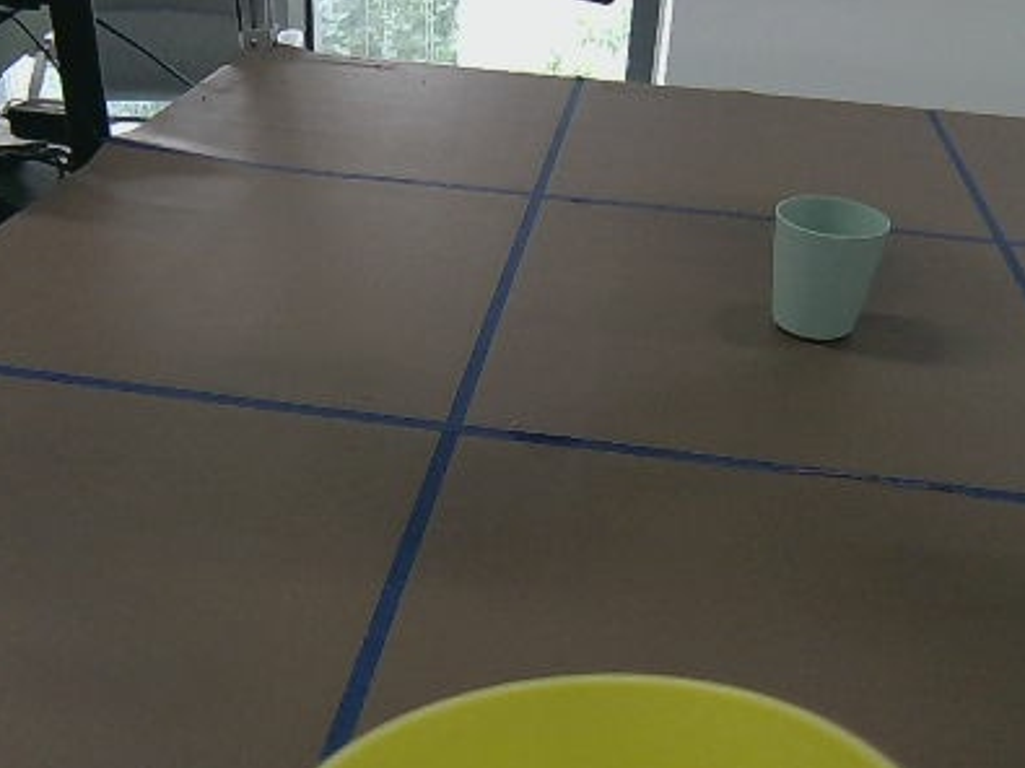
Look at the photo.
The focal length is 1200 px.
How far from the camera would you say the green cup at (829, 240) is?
about 80.0 cm
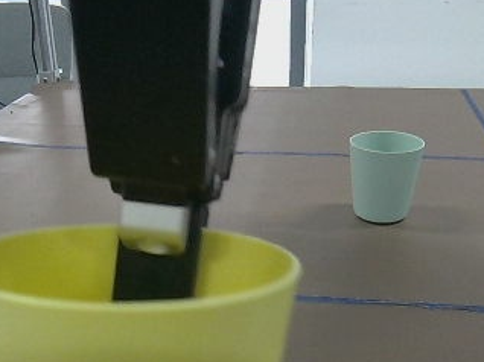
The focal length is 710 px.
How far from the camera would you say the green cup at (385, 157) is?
about 71.9 cm
